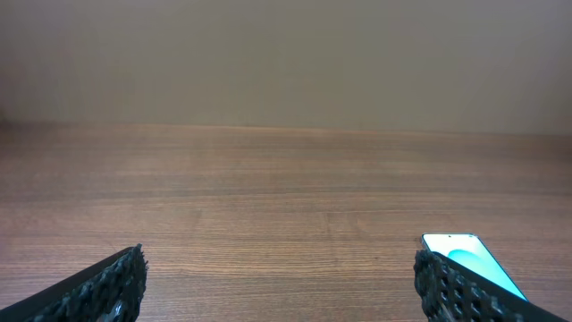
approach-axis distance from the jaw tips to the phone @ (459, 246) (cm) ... 18.6
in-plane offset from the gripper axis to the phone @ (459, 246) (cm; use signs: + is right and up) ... (20.1, -16.2)
